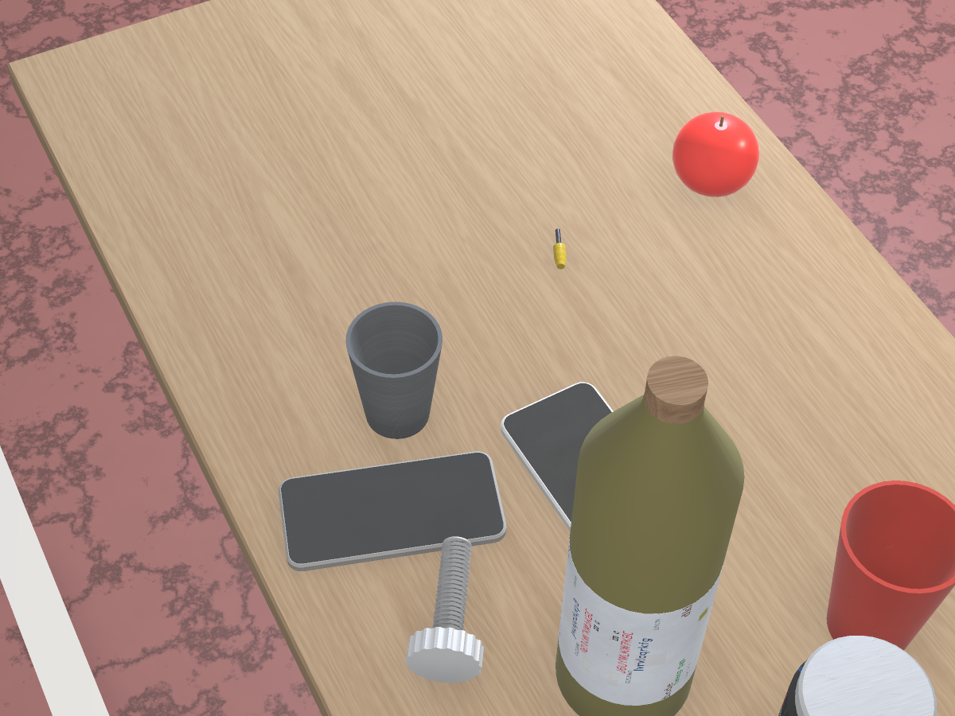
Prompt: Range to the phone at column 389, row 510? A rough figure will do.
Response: 109 cm

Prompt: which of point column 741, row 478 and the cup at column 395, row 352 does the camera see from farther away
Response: the cup at column 395, row 352

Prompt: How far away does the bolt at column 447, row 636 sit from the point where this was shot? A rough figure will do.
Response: 99 cm

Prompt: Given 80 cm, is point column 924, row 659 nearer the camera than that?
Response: no

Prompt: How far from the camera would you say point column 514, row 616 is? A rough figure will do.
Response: 105 cm

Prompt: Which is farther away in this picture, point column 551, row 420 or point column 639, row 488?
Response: point column 551, row 420

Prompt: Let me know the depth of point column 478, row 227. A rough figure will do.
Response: 126 cm

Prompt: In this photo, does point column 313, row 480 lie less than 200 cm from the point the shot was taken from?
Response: yes

